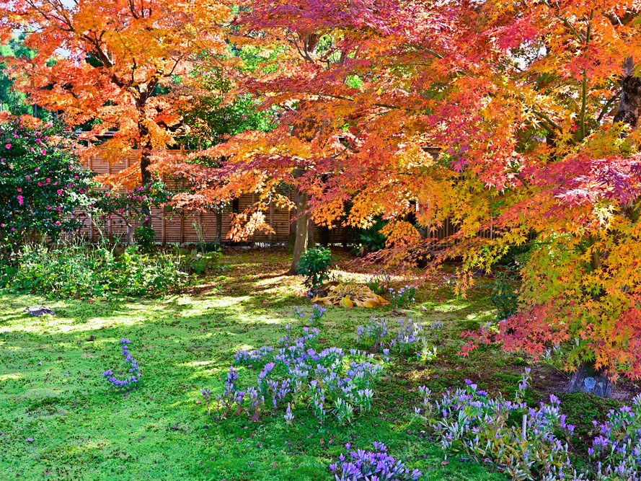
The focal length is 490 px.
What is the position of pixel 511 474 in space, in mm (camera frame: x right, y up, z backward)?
(1269, -1556, -3303)

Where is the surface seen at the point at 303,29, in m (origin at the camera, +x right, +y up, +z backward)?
(-0.16, 1.96, -4.61)

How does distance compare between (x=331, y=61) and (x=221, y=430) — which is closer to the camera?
(x=221, y=430)

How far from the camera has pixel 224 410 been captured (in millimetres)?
4057

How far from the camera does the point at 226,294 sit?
917 cm

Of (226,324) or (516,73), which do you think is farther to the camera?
(226,324)

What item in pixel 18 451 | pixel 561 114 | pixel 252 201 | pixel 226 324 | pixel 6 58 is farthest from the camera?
pixel 252 201

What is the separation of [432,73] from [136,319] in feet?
17.4

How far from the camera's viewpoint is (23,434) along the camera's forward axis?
3.70 metres

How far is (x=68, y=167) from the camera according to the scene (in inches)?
377

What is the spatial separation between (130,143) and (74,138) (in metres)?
1.43

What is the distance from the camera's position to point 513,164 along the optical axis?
4326mm

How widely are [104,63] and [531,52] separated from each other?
9.14 meters

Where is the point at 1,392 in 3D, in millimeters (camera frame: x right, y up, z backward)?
(-2905, -1383, -4464)

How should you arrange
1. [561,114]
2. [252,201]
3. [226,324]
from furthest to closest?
[252,201] > [226,324] > [561,114]

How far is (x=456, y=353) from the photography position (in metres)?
5.87

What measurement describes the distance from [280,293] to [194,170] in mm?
3591

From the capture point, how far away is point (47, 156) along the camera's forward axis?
30.6ft

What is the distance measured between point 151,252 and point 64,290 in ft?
9.39

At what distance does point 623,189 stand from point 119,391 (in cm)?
428

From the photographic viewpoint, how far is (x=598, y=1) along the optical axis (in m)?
3.58

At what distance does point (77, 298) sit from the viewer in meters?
8.11

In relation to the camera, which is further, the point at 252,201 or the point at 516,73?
the point at 252,201
